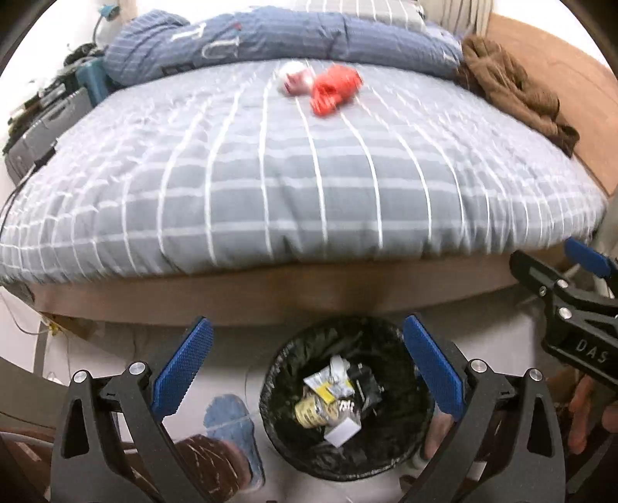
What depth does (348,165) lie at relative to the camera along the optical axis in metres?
0.197

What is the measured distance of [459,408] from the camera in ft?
0.171

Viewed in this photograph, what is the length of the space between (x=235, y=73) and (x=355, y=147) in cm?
57.9

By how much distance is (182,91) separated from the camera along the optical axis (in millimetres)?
406

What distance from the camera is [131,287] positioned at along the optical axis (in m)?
0.255

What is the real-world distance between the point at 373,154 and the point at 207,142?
0.563ft

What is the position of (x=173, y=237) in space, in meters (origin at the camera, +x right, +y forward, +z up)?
(-0.115, 0.182, 0.014)

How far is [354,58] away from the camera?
26.43 inches

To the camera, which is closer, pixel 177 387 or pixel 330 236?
pixel 177 387

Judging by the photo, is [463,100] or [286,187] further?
[463,100]

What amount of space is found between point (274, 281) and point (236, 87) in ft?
1.254

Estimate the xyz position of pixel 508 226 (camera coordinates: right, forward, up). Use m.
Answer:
(0.250, 0.214, 0.035)

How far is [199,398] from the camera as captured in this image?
1.648ft

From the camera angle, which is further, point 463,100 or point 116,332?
point 116,332

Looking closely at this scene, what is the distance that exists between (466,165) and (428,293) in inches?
8.69

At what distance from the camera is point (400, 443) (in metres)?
0.283

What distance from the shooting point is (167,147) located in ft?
0.708

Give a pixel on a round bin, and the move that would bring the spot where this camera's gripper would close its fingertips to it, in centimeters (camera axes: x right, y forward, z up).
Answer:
(409, 418), offset (18.3, 19.2, -25.8)

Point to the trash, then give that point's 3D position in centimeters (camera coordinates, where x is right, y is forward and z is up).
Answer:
(332, 402), at (5.4, 42.4, -30.7)
